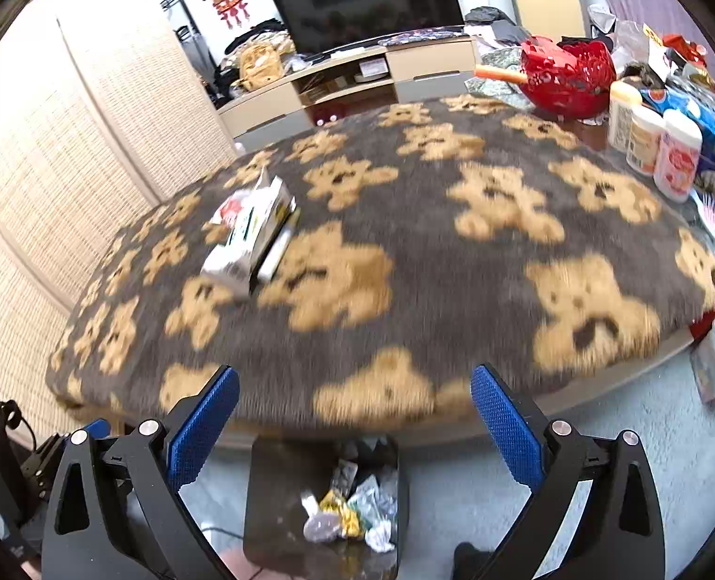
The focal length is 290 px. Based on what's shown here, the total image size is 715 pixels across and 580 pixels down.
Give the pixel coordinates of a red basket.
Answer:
(563, 79)

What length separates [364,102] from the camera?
138.0 cm

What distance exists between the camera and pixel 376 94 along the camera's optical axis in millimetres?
1335

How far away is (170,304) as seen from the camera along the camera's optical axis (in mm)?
295

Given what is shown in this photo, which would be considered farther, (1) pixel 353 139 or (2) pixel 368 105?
(2) pixel 368 105

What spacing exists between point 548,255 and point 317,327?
0.18m

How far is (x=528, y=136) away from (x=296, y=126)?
1.43 meters

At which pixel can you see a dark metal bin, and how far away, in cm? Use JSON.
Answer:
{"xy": [278, 504], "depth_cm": 30.5}

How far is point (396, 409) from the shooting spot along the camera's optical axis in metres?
0.16

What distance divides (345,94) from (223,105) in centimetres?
78.4

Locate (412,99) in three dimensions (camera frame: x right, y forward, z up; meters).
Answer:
(0.296, 1.258, 1.003)

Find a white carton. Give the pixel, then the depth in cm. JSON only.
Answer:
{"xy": [250, 228], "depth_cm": 25.6}

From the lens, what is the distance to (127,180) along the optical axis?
629 millimetres

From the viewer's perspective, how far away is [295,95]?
1.25 m

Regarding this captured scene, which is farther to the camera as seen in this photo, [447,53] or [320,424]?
[447,53]

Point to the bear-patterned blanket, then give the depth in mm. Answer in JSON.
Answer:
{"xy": [447, 285], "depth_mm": 196}

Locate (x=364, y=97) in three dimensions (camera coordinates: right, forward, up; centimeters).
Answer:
(4.5, 135.5, 107.4)

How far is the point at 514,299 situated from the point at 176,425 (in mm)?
193

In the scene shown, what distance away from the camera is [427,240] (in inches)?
9.02

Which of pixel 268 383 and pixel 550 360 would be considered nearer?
pixel 550 360

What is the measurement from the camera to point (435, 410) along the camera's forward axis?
0.16 meters
